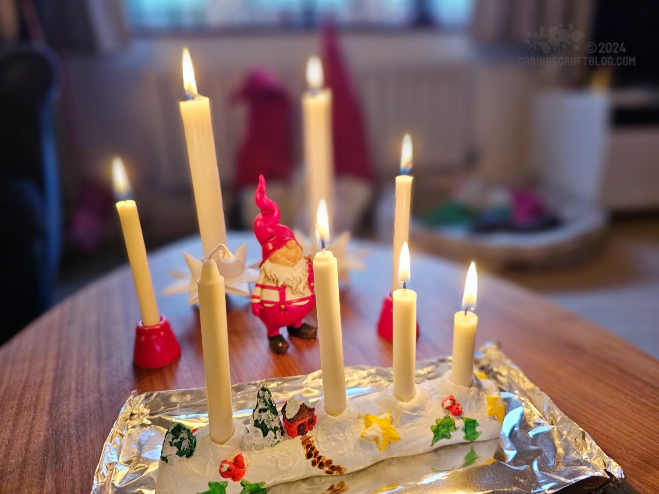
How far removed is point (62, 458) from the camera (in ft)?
1.75

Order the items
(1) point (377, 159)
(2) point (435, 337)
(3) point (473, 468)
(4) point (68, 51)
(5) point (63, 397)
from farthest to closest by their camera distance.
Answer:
(1) point (377, 159)
(4) point (68, 51)
(2) point (435, 337)
(5) point (63, 397)
(3) point (473, 468)

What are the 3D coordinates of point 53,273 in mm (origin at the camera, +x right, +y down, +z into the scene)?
(-815, 78, 1467)

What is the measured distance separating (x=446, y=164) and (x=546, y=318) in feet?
5.88

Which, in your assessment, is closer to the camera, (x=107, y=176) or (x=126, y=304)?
(x=126, y=304)

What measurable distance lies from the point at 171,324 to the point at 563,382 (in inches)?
22.6

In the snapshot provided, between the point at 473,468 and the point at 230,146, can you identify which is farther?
the point at 230,146

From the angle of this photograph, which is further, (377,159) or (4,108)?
(377,159)

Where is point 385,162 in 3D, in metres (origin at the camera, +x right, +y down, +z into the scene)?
(0.27, -0.41, 2.40)

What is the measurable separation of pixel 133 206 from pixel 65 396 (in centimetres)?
27

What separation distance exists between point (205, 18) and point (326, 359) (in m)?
2.08

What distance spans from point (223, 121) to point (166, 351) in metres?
1.65

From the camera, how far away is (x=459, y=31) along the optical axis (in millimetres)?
2383

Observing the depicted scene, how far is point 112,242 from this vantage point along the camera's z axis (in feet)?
7.33

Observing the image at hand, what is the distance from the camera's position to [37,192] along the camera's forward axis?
135 cm

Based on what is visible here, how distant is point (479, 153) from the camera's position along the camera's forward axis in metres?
2.56

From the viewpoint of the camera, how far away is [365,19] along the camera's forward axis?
2301mm

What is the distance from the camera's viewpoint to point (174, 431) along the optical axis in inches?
18.8

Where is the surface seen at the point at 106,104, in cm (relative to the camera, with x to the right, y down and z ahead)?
(-94, -61, 210)

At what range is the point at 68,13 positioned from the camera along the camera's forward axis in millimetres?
1881

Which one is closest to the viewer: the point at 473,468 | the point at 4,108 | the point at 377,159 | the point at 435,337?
the point at 473,468

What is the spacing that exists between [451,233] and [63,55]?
167 cm

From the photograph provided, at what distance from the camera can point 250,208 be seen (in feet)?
6.20
